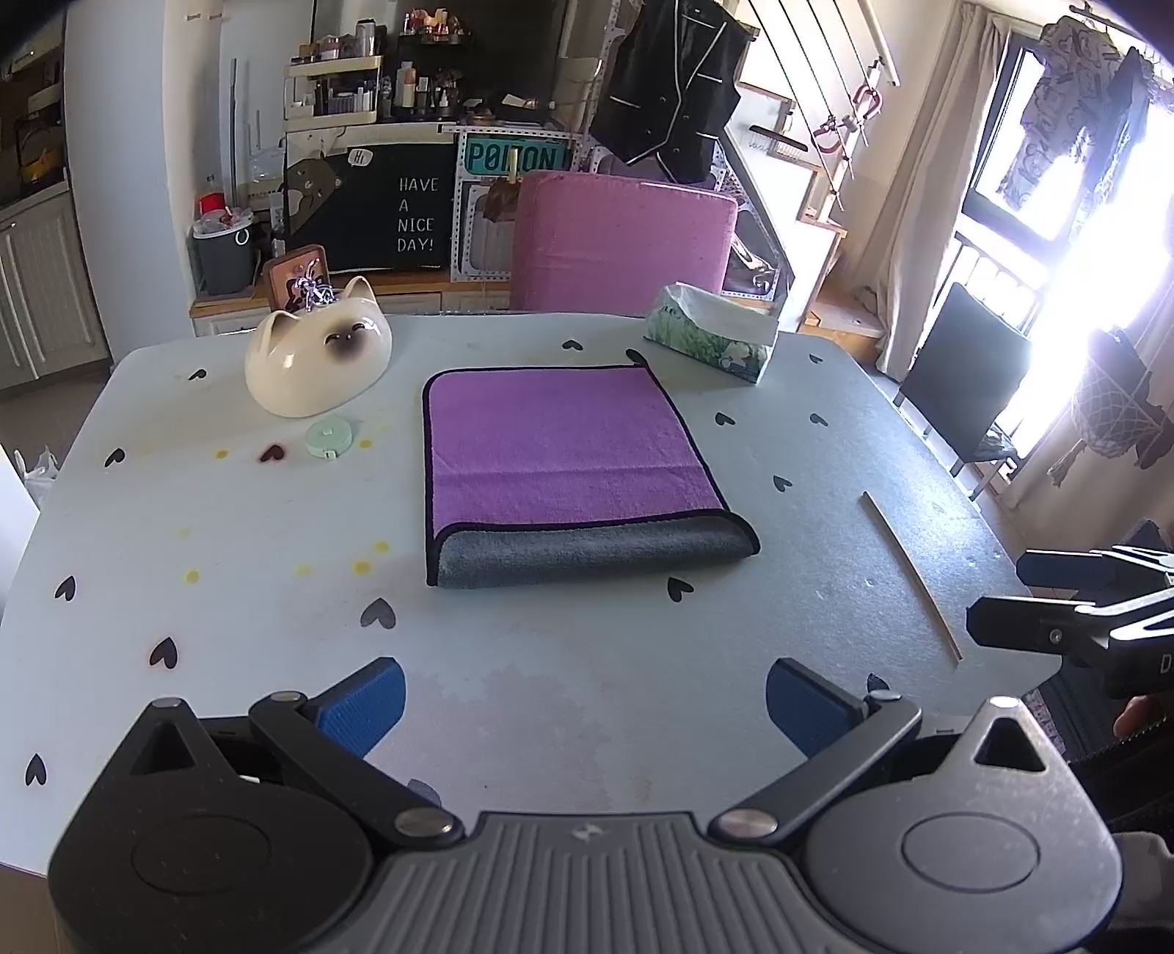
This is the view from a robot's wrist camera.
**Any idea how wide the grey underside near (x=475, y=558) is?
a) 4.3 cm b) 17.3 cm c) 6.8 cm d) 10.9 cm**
a)

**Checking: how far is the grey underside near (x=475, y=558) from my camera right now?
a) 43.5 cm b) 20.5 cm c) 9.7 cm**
a)

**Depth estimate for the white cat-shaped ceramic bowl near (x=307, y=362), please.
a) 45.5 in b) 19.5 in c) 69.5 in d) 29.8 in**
b)

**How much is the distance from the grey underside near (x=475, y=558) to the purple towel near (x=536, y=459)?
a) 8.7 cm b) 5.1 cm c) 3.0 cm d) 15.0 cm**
d)

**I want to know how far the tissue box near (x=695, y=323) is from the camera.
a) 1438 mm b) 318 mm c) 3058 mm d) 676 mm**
d)

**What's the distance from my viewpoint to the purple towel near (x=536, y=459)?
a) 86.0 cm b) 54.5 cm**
b)

